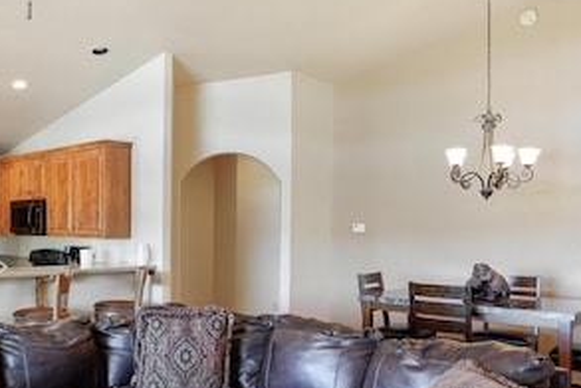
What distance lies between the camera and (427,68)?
6619 mm

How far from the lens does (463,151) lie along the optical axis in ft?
16.8

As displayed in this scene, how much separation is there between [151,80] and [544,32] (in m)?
3.58

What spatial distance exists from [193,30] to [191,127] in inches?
60.1

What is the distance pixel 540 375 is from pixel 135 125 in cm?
427

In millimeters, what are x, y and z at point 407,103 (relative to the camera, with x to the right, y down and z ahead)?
(1160, -925, 6693)

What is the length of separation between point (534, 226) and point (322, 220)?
2.03 metres

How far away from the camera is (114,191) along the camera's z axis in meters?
5.71

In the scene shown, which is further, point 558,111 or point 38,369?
point 558,111

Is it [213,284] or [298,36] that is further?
[213,284]

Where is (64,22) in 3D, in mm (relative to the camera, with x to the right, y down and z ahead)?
(-1831, -1388, 4657)

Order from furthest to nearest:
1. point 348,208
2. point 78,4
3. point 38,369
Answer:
point 348,208 > point 78,4 > point 38,369

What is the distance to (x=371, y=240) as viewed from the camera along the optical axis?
22.2ft

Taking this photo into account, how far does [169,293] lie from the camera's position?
18.3 feet

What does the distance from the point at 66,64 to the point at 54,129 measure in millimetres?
1571

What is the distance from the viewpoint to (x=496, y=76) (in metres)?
6.21

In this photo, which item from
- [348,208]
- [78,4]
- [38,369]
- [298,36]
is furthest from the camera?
[348,208]

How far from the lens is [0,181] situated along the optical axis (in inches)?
281

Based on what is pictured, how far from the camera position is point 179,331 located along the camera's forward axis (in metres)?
3.31

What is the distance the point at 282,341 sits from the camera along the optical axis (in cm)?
341

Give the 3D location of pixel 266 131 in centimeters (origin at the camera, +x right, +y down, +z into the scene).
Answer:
(-29, -65, 640)

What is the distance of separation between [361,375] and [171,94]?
138 inches

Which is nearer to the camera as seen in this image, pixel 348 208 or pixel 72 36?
pixel 72 36
